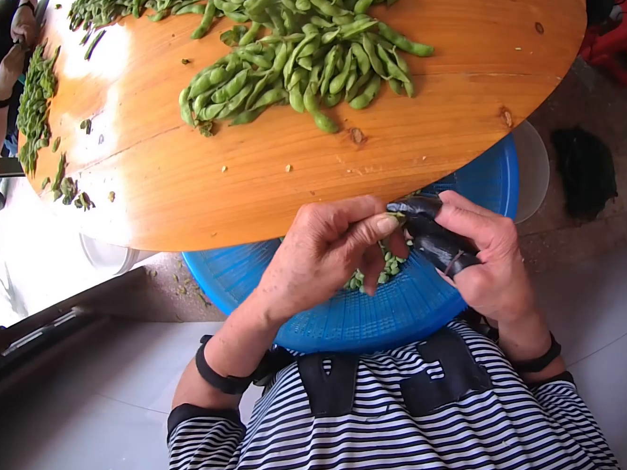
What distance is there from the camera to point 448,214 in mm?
195

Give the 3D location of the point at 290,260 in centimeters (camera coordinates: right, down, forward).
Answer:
(-1.7, 1.8, 20.9)

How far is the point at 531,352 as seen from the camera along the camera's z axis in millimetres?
216

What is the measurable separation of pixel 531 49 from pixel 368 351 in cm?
39.8

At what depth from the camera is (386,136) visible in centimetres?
25.0

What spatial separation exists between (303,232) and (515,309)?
17.4 cm

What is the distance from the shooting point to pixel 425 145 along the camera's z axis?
24.6cm

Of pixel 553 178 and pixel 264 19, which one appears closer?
pixel 264 19

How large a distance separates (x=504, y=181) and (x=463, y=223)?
5.36 inches

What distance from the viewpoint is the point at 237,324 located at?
0.23 meters

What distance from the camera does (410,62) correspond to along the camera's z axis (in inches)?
9.15

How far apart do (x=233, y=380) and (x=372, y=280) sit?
0.585ft

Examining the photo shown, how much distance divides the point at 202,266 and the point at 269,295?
167mm

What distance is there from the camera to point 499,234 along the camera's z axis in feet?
0.58

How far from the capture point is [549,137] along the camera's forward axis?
2.849 feet

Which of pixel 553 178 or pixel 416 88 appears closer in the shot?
pixel 416 88

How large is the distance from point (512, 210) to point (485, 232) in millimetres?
124

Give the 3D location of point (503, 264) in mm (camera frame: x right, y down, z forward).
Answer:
(135, 23, 174)

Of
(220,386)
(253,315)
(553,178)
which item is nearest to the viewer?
(253,315)

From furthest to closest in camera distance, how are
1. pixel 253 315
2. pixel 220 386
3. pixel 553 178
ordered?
pixel 553 178, pixel 220 386, pixel 253 315

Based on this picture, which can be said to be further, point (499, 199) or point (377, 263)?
point (499, 199)

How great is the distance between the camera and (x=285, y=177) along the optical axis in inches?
10.56

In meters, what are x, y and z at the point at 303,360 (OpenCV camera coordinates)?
(-0.011, 0.119, 0.255)
